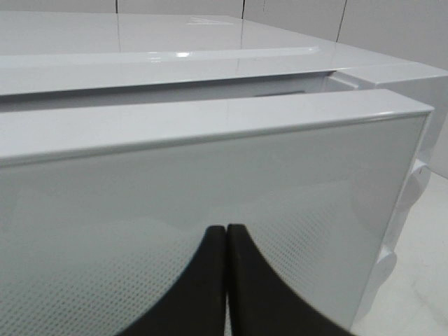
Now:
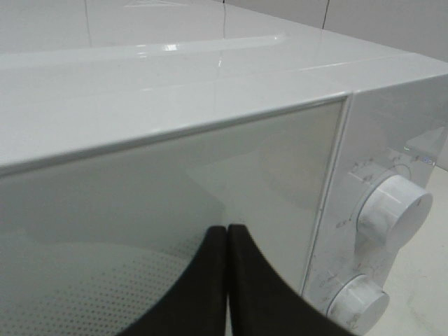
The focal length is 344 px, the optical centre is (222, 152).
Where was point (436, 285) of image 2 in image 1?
[437, 273]
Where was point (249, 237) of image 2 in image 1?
on the gripper
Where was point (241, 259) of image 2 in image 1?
on the gripper
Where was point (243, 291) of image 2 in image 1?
on the gripper
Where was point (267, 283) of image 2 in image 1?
on the gripper
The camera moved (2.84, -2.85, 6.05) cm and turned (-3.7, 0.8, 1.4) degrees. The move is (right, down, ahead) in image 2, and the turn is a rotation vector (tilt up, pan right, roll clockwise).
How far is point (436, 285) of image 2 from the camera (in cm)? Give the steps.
Match in image 1: (437, 273)
Lens distortion: small
With the camera's turn undone = (437, 273) rotated by (3.7, -0.8, -1.4) degrees = (429, 243)
Parallax in y = 243 - 285 = -42 px
Pixels from centre = 243 - 152 = 91 px
Depth = (focal length * move down - pixels from centre * move ahead) / parallax = (344 * (-2.85) - 91 * 6.05) / (-42) = (-980.4 - 550.55) / (-42) = -1530.95 / (-42) = 36.5 cm
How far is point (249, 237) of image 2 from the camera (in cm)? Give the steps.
Match in image 1: it moves with the camera, so can't triangulate
Depth by eye: about 10.5 cm
